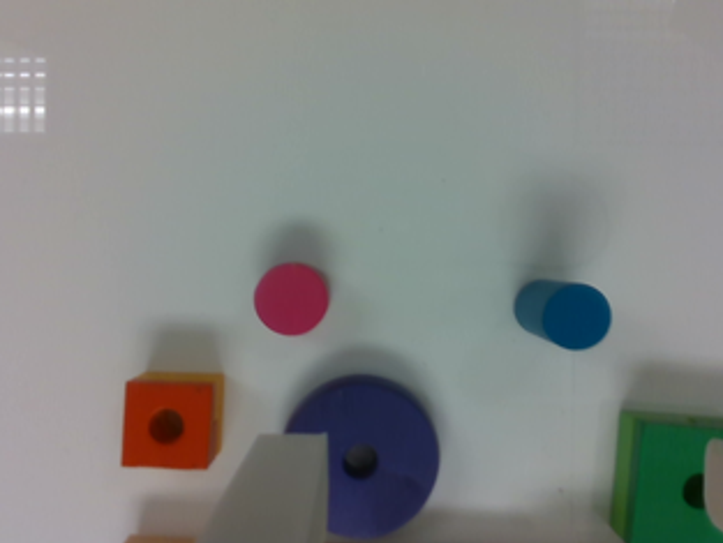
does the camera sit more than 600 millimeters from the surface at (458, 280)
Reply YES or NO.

NO.

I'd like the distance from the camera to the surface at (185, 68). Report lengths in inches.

About 14.1 inches.

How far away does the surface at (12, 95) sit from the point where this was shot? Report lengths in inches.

Roughly 14.1 inches.

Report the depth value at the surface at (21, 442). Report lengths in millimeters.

Looks like 362 millimeters.

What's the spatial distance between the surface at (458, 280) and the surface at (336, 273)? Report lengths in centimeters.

It comes to 6.2 centimeters.

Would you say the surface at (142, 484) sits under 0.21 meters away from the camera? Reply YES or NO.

NO.

